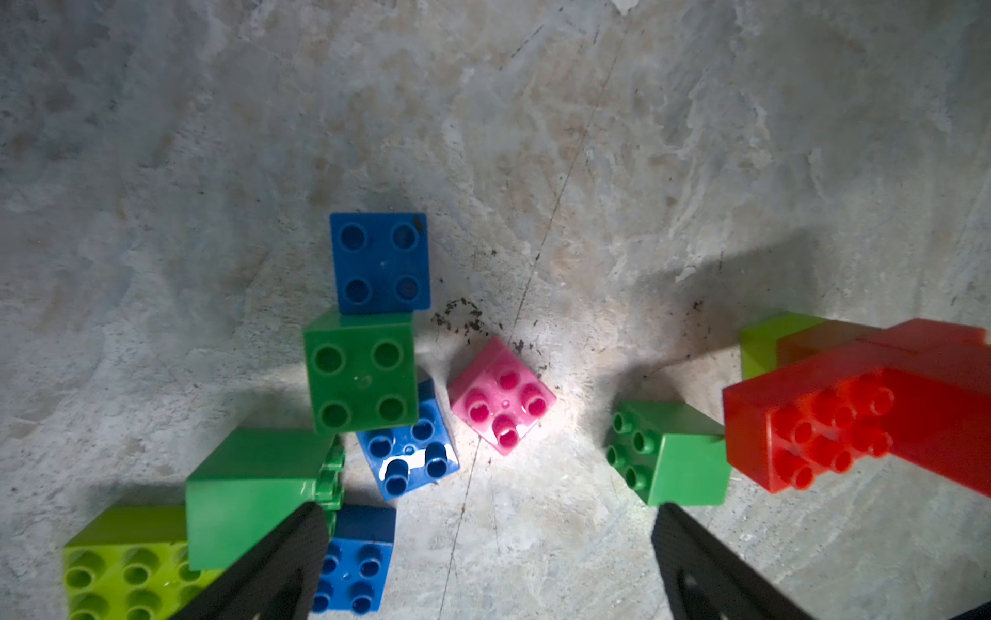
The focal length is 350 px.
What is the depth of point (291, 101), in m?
0.12
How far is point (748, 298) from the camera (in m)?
0.18
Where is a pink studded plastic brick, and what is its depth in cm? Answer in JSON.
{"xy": [500, 399], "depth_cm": 14.1}
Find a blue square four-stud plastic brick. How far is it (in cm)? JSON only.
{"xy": [380, 242], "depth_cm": 12.1}
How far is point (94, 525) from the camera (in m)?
0.13
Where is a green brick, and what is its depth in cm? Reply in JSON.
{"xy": [666, 453], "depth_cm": 14.7}
